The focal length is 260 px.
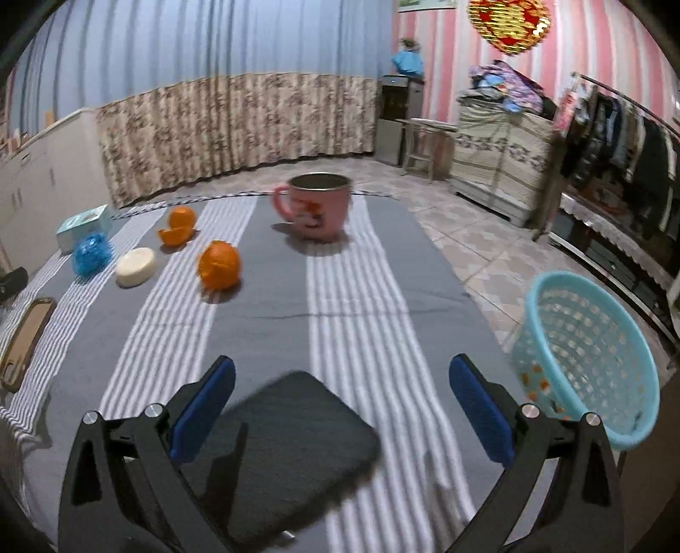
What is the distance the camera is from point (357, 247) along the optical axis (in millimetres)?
307

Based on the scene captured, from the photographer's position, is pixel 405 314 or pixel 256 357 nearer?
pixel 256 357

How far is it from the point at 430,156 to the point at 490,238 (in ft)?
4.170

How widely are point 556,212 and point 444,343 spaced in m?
1.961

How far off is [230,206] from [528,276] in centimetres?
138.7

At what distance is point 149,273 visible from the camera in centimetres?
24.3

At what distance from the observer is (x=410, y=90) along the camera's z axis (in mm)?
2076

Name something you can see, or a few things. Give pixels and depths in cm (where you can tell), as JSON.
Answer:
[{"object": "light blue basket", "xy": [590, 353]}, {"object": "dark flat case", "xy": [289, 443], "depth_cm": 11.8}]

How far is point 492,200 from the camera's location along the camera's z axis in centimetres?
170.7

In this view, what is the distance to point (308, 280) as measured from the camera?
257 millimetres

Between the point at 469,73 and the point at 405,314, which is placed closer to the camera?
the point at 405,314

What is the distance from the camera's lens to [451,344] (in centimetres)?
20.0

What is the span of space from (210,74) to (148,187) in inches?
43.00

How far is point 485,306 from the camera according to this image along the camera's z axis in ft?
3.082

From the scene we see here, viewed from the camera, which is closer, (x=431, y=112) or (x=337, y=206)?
(x=337, y=206)

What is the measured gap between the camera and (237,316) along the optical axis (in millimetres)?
213

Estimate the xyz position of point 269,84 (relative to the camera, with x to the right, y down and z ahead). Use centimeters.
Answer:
(-65.4, -176.3, 182.1)

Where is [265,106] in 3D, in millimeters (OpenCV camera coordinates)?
(-696, -1580, 1946)
